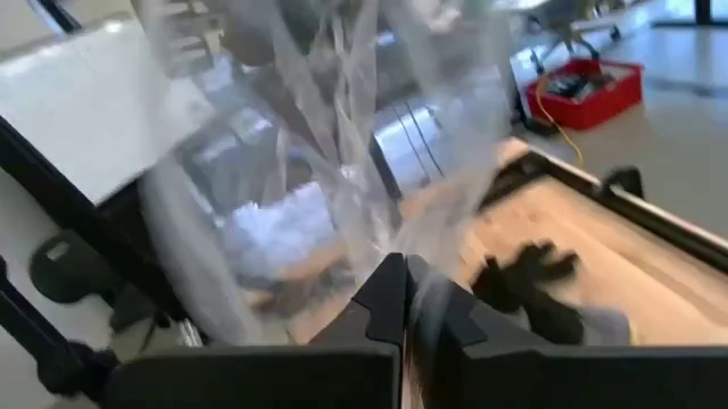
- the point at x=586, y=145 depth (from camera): 206.1 centimeters
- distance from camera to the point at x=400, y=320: 6.9 centimeters
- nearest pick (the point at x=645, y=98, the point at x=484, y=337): the point at x=484, y=337
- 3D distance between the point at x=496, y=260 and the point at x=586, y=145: 186.3 centimeters
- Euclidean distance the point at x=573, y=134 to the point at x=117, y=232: 233.8 centimeters
